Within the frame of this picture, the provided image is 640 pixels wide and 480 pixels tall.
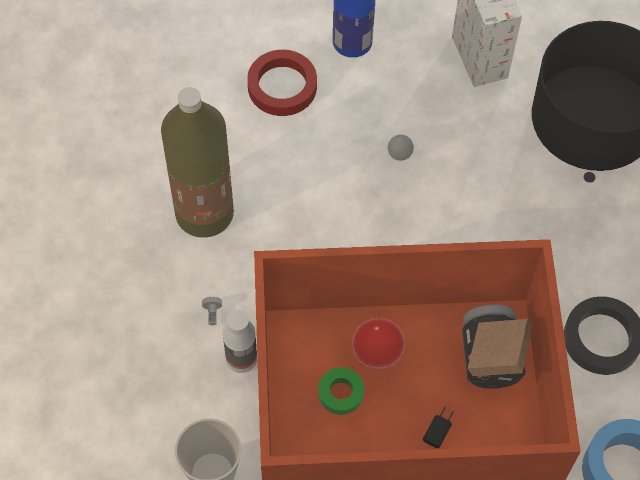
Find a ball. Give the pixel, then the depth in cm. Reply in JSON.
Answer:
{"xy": [400, 147], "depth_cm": 211.3}

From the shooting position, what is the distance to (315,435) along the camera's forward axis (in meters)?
1.94

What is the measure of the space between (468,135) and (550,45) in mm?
185

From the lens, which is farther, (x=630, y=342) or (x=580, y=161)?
(x=580, y=161)

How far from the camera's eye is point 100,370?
6.499 feet

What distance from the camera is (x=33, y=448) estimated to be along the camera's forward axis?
1.93 metres

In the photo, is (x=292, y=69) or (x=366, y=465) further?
(x=292, y=69)

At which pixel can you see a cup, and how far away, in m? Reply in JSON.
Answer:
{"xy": [208, 450], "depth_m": 1.913}

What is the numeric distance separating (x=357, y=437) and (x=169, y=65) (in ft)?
2.25

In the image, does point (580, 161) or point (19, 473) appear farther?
point (580, 161)

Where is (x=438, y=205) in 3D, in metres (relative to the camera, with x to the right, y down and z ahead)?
(0.178, -0.052, 2.109)

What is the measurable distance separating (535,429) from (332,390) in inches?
11.29

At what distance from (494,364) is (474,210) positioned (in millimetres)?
329

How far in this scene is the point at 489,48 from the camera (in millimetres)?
2122

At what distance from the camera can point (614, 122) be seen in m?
2.18

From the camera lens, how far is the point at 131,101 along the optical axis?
2.19 meters

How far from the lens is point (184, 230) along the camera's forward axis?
2082 millimetres

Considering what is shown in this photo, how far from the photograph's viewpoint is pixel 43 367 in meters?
1.98

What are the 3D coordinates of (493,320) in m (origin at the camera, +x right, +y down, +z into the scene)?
(0.239, 0.111, 1.931)
